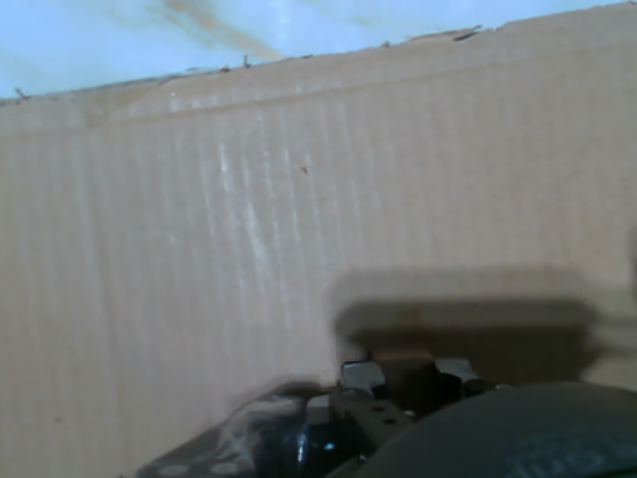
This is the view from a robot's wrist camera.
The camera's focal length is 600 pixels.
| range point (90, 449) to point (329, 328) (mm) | 101 |
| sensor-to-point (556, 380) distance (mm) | 227 |
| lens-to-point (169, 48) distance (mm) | 228 |
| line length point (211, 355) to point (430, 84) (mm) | 131 |
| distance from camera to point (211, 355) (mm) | 225 |
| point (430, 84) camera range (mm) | 228 |
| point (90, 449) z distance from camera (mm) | 224 |
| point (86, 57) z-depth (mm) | 228 |
